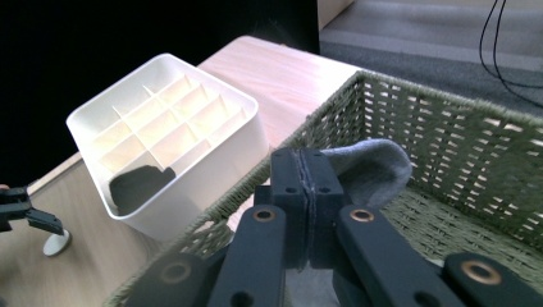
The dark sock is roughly 3.5cm across.
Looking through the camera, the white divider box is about 38.5cm away.
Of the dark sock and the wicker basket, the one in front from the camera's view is the wicker basket.
